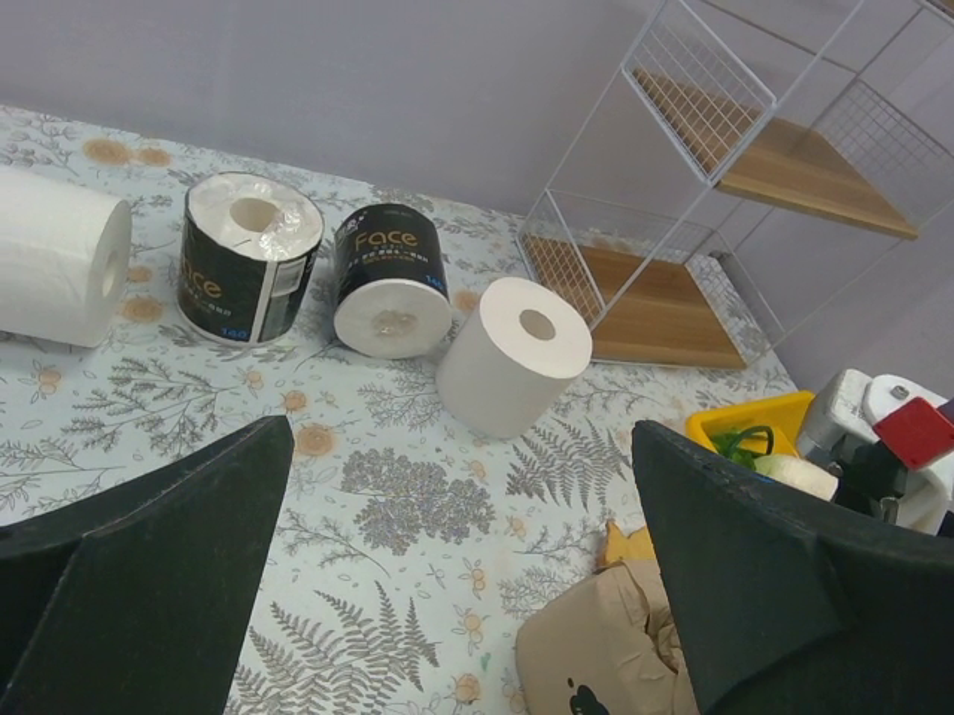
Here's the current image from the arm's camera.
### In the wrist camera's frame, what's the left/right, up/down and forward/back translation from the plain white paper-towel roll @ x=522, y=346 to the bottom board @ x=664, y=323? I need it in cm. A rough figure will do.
21 to the right, 4 up, 28 forward

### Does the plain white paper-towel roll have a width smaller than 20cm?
Yes

